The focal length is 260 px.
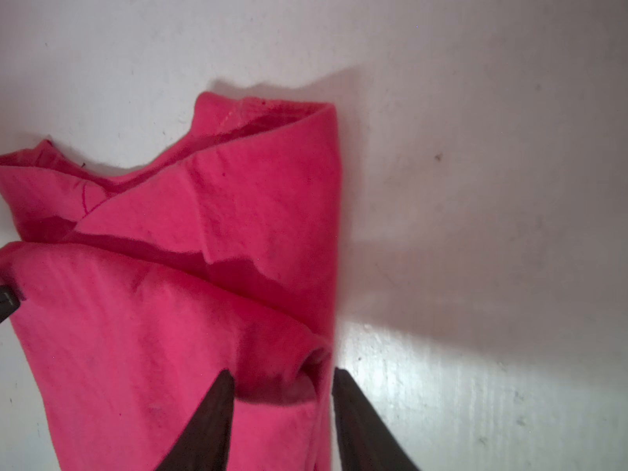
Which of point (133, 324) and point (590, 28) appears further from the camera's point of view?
point (133, 324)

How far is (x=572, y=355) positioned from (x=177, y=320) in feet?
0.49

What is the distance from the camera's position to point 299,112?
4.08 inches

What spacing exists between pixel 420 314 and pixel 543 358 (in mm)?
38

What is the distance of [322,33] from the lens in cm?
10.1

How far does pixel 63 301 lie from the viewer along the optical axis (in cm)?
15.1

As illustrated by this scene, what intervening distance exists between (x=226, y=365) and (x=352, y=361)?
5.5cm

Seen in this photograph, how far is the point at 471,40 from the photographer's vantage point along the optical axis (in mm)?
90

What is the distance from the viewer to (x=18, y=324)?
17.0 cm

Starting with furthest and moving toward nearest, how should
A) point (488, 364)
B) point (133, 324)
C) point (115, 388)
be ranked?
point (115, 388), point (133, 324), point (488, 364)

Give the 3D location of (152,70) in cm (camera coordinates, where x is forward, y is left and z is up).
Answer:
(12.5, 8.3, 8.0)

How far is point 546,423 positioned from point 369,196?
96 millimetres

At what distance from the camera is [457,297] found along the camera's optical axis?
0.10m

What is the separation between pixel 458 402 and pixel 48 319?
245 mm

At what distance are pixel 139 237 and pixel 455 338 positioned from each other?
0.15m

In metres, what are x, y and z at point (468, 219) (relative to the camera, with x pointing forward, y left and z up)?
(0.099, -0.053, 0.005)

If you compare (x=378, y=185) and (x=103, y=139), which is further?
(x=103, y=139)

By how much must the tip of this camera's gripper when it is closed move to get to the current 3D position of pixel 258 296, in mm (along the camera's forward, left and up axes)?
(23, 13, 24)

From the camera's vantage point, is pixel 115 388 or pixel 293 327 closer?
pixel 293 327

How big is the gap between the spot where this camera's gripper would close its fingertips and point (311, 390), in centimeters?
1.4

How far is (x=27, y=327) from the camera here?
169 mm

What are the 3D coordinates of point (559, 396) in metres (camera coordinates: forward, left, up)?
(0.101, -0.081, -0.051)

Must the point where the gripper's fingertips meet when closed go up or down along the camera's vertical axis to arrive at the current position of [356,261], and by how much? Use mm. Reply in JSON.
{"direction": "up", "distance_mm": 39}

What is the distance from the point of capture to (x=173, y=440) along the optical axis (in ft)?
0.45

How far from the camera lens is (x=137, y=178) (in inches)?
5.37

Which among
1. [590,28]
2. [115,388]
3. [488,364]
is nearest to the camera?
[590,28]

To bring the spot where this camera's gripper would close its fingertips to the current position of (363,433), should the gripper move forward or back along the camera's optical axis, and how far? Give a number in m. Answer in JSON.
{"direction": "back", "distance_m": 0.027}
